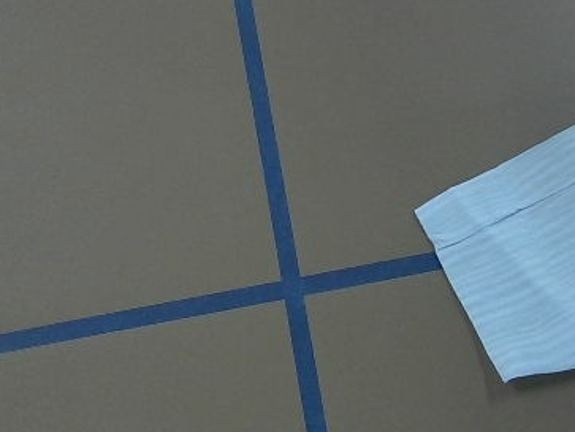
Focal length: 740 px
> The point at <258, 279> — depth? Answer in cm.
That's 38.2 centimeters.
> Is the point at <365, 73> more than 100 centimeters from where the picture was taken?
no
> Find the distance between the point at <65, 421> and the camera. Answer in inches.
14.7 inches from the camera.
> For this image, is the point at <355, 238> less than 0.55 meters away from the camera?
yes
